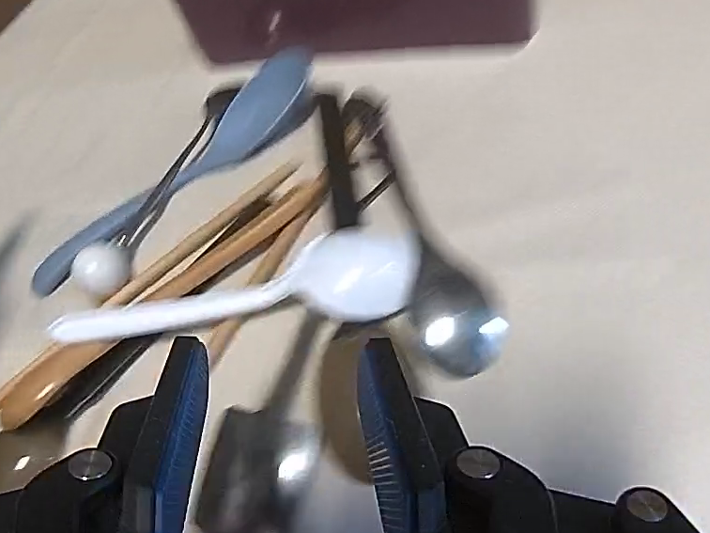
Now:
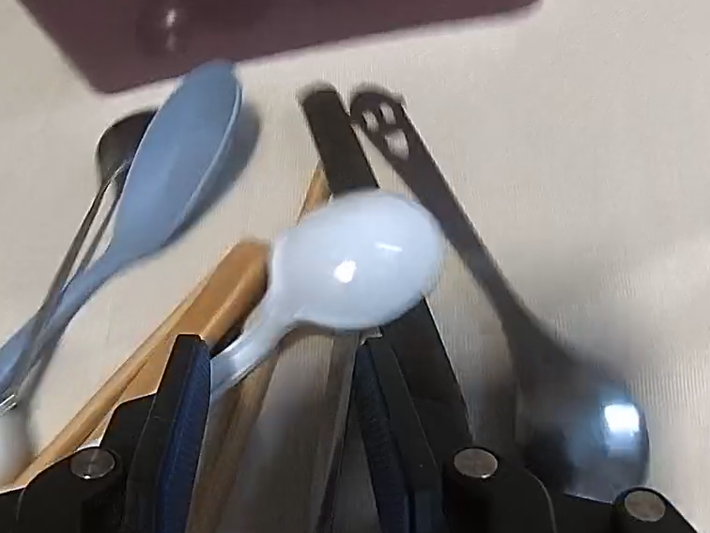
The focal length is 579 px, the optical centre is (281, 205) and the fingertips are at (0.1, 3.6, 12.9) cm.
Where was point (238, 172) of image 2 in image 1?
[299, 124]
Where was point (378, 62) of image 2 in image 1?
[400, 69]
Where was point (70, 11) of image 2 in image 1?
[201, 6]
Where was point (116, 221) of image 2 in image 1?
[213, 143]
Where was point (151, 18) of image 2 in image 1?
[258, 21]
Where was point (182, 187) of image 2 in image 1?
[258, 129]
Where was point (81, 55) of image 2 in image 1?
[203, 37]
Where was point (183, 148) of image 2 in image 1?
[262, 107]
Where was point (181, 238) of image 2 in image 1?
[254, 157]
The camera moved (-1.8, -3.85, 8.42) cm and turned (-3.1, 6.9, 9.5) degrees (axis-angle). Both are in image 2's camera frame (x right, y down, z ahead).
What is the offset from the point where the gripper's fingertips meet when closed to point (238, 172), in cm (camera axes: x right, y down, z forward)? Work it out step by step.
Same point in image 1: (299, 124)
Lens distortion: small
Corrected for the turn = (299, 124) rotated by (3.1, -6.9, -9.5) degrees = (213, 95)
Disparity in y = 95 - 172 = -77 px
Pixels from centre = 95 - 205 = -110 px
Depth = (focal length × move down - pixels from centre × move ahead) / disparity = (579 × (-3.85) - (-110) × 8.42) / (-77) = (-2229.15 - (-926.2)) / (-77) = -1302.95 / (-77) = 16.9 cm
Right of the camera = (x - centre x) × depth / focal length = (238 - 281) × 16.9 / 579 = -1.3 cm
Down from the camera = (y - centre y) × depth / focal length = (172 - 205) × 16.9 / 579 = -1.0 cm
Offset = (right, down, depth) - fingertips = (-1.3, -1.0, 16.9) - (0.1, 3.6, 12.9) = (-1.4, -4.6, 4.0) cm
Between the fingers? no
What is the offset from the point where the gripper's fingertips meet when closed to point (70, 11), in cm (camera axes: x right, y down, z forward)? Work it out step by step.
Same point in image 1: (201, 6)
Lens distortion: too large to triangulate
Estimated depth ≈ 18.0 cm
Right of the camera ≈ -7.2 cm
Down from the camera ≈ -6.6 cm
Offset = (right, down, depth) - fingertips = (-7.2, -6.6, 18.0) - (0.1, 3.6, 12.9) = (-7.3, -10.2, 5.1) cm
Between the fingers? no
